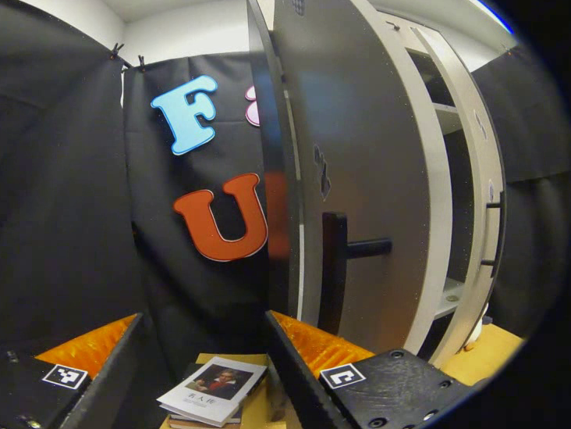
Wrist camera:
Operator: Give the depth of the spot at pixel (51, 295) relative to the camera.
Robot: 38.8 cm
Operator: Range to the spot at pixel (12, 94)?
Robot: 23.3 cm
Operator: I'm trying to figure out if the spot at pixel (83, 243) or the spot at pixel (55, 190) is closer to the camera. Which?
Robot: the spot at pixel (55, 190)
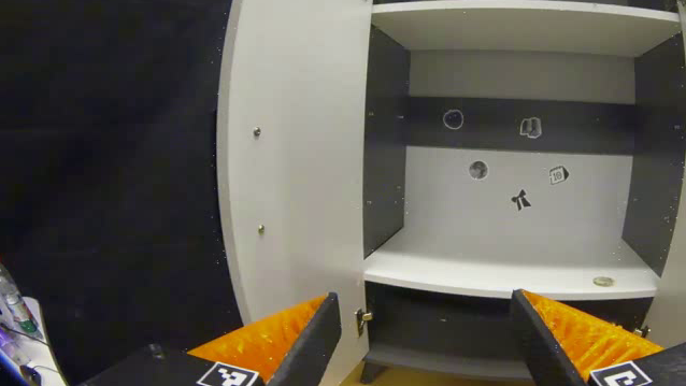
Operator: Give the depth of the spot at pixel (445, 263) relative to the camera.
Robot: 52.0 cm
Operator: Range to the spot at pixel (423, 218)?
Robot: 70.8 cm
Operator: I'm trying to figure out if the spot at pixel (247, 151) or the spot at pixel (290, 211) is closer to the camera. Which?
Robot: the spot at pixel (247, 151)
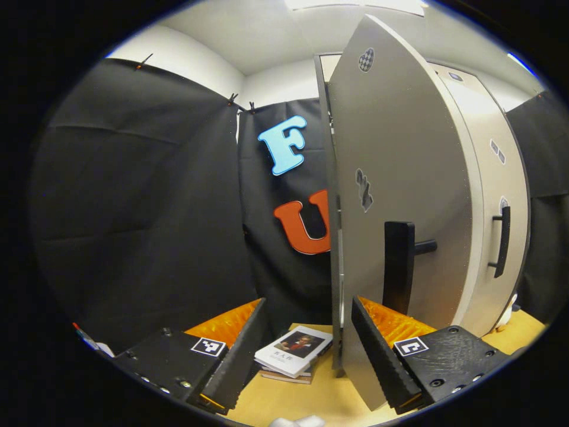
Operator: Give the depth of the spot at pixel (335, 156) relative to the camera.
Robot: 32.9 cm
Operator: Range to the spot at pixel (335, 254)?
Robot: 32.8 cm
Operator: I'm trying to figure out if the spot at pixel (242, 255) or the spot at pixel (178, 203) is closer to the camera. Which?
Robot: the spot at pixel (178, 203)
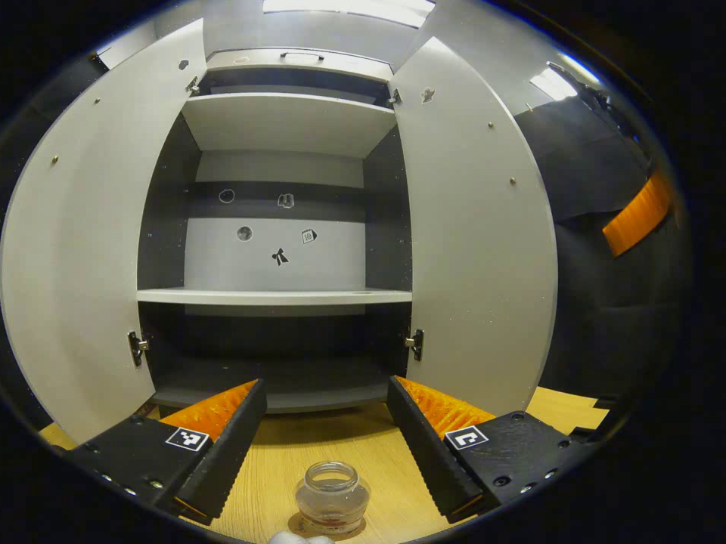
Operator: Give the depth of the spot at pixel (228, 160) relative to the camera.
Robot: 49.9 cm
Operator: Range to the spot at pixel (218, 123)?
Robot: 36.6 cm
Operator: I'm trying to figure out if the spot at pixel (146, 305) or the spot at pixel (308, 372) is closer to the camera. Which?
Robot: the spot at pixel (146, 305)
